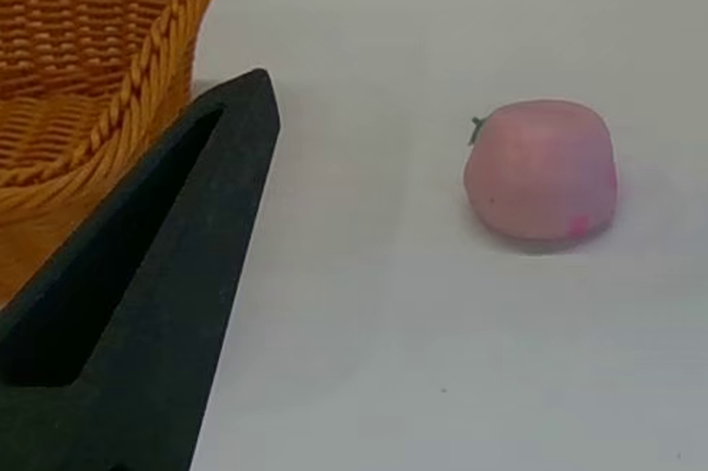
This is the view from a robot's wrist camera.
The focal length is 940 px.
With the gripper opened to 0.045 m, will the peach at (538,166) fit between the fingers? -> no
